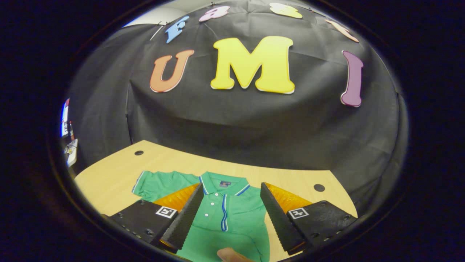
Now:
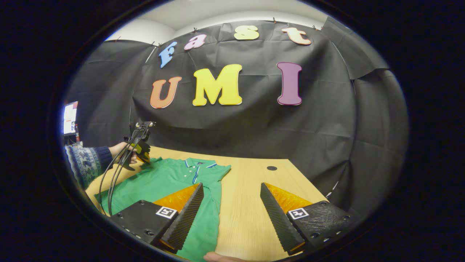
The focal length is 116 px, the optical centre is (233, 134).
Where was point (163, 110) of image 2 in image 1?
[167, 94]
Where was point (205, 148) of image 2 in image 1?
[228, 152]
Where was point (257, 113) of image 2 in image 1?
[312, 111]
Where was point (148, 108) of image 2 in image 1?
[147, 92]
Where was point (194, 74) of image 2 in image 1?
[215, 45]
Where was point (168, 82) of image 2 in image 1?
[175, 57]
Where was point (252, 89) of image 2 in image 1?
[309, 75]
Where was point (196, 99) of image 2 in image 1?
[217, 78]
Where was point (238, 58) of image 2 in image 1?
[283, 31]
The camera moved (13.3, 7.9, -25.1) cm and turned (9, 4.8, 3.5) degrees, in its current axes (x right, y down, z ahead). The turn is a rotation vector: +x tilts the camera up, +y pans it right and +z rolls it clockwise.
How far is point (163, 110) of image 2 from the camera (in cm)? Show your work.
Match in image 1: (167, 94)
Lens distortion: too large to triangulate
Estimated depth ≈ 77.7 cm
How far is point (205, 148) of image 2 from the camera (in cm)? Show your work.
Match in image 1: (228, 152)
Lens distortion: small
With the camera's turn undone = (228, 152) rotated by (-9, -4.8, -3.5) degrees = (220, 172)
Disparity in y = 172 - 148 = 24 px
Pixels from centre = 172 - 134 = 38 px
Depth = (focal length · move down - pixels from centre · move ahead) / disparity = (116 · 7.9 - 38 · (-25.1)) / 24 = (916.4 - (-953.8)) / 24 = 1870.2 / 24 = 77.9 cm
